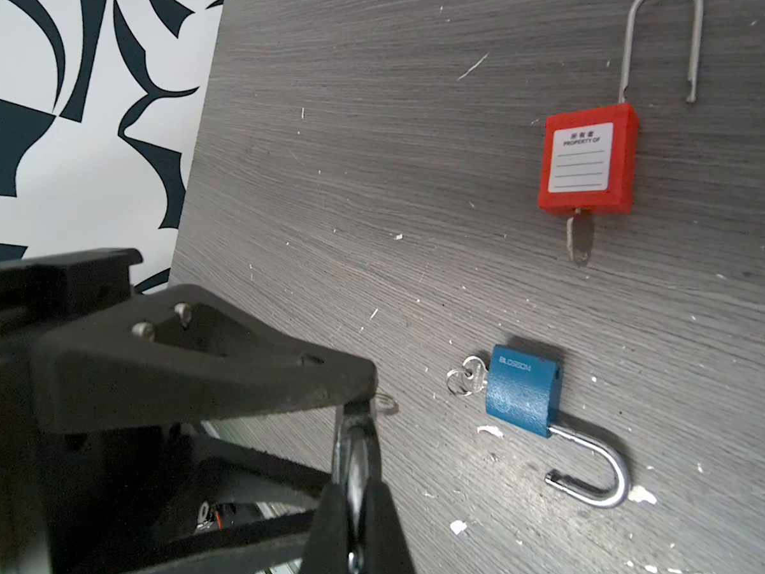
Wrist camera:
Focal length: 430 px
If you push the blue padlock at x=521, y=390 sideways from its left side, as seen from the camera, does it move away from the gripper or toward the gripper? Away from the gripper.
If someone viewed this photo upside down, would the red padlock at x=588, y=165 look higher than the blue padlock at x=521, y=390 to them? No.
